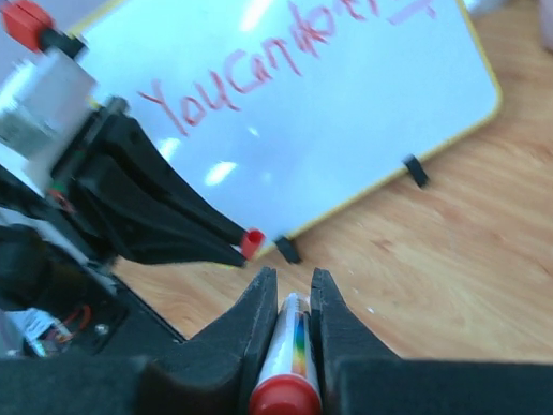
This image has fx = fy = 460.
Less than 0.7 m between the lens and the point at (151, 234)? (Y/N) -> Y
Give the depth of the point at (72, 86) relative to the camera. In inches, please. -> Maybe 8.9 in.
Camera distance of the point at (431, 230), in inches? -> That's 18.0 in.
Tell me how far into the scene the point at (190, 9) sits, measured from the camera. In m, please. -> 0.425 m from the camera.
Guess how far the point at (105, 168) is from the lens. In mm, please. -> The depth is 262 mm.
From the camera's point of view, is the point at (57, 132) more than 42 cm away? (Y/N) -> N
